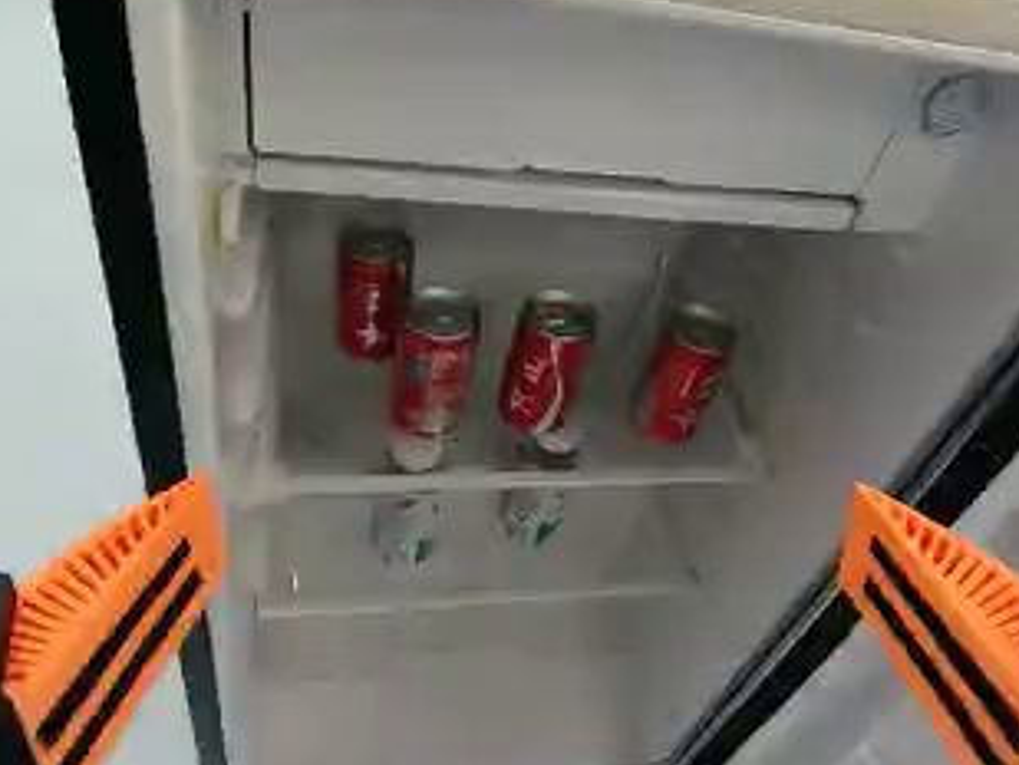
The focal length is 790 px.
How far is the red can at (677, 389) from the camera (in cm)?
62.3
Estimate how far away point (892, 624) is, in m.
0.16
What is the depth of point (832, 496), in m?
0.56
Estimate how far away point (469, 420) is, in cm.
64.8
